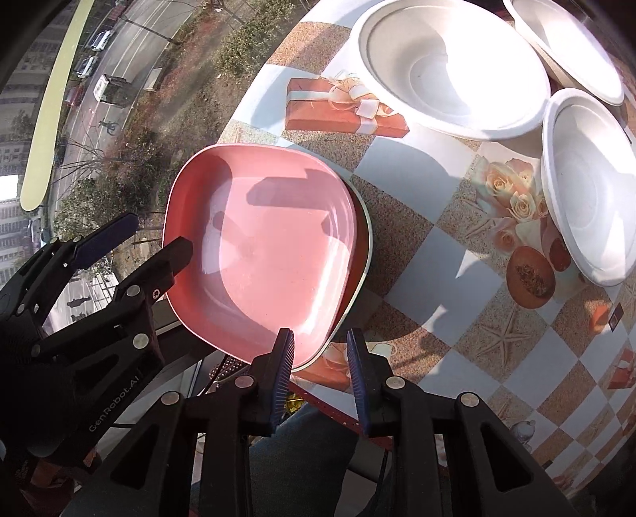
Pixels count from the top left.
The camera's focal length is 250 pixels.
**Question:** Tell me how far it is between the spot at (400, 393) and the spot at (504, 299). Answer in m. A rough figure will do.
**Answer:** 0.14 metres

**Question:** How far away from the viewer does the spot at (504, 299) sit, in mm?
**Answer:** 151 millimetres

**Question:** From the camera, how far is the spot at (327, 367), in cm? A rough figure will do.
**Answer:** 21 centimetres

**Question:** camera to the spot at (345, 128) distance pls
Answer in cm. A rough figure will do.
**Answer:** 18 centimetres

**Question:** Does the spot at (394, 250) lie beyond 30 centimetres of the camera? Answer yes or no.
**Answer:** no

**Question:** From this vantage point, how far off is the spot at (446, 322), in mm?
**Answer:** 171 millimetres

